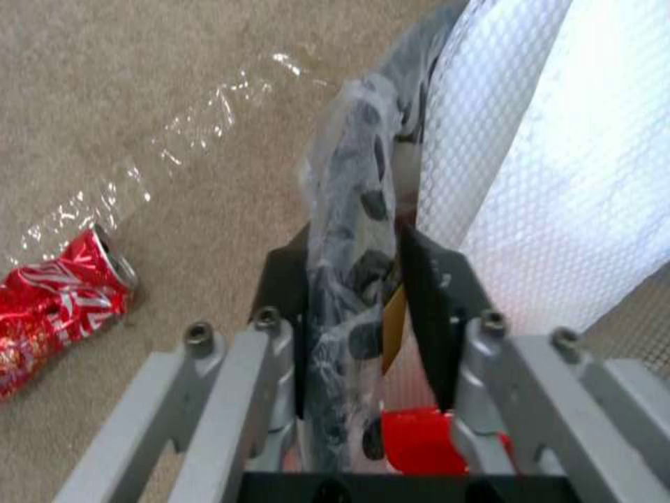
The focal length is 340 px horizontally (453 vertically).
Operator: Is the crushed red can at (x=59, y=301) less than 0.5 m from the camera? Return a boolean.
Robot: true
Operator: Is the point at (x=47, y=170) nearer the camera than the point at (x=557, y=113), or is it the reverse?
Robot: the point at (x=557, y=113)
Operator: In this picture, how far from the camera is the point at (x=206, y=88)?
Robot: 0.384 m
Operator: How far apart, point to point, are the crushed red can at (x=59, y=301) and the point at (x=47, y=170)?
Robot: 0.109 m
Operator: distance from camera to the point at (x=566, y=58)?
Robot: 0.113 m
